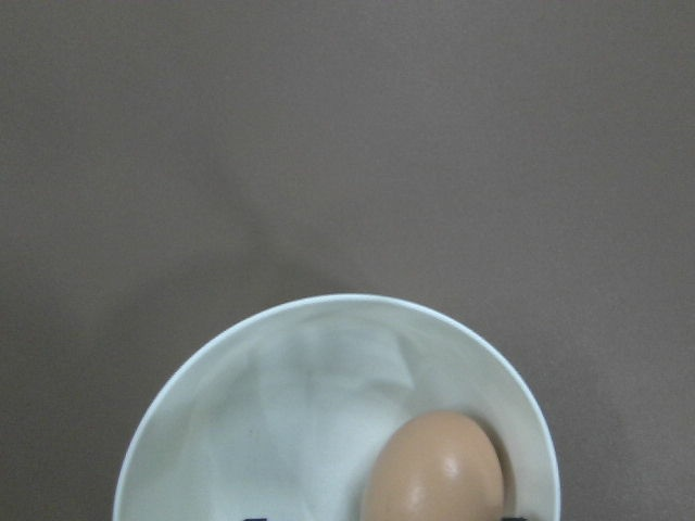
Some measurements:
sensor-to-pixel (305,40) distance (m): 0.177
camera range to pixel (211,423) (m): 0.168
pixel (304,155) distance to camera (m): 0.178
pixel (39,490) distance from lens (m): 0.170
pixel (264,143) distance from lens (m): 0.176
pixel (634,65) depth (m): 0.192
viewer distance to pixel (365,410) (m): 0.178
